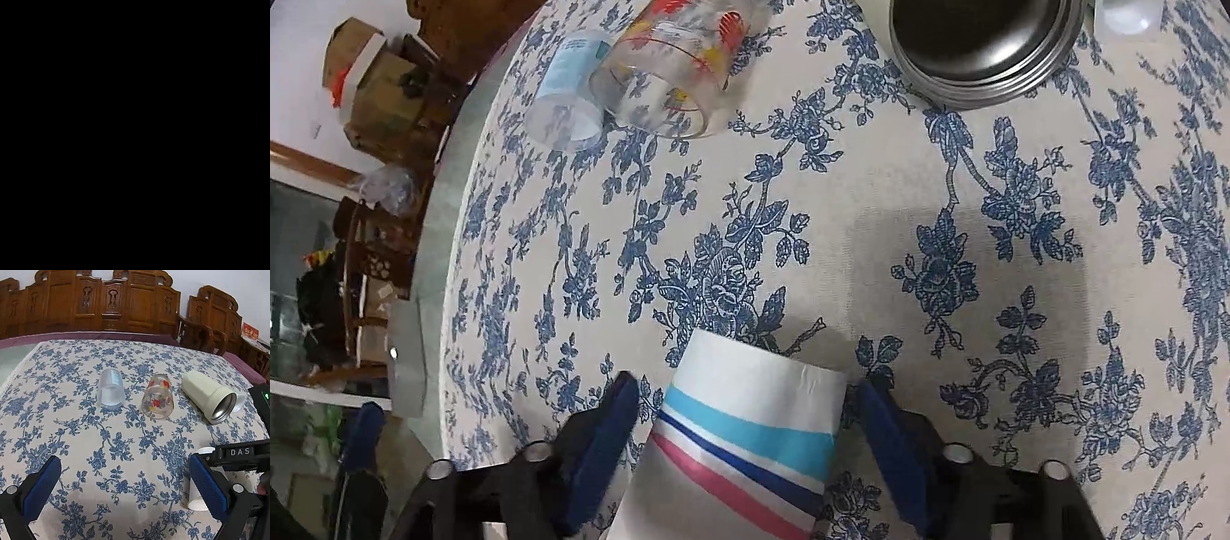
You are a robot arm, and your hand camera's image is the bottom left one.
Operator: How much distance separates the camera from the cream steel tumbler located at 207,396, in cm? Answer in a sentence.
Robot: The cream steel tumbler located at 207,396 appears at a camera distance of 30.9 cm.
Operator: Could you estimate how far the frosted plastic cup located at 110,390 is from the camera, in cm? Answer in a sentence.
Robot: The frosted plastic cup located at 110,390 sits 32.8 cm from the camera.
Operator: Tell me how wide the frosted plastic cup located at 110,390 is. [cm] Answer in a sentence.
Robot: The true width of the frosted plastic cup located at 110,390 is 5.2 cm.
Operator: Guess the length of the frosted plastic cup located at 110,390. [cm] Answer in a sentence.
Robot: Physically, the frosted plastic cup located at 110,390 is about 9.2 cm in length.
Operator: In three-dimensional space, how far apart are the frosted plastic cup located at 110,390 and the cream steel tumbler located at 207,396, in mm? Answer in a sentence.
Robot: As the crow flies, the frosted plastic cup located at 110,390 to the cream steel tumbler located at 207,396 is 211 mm.
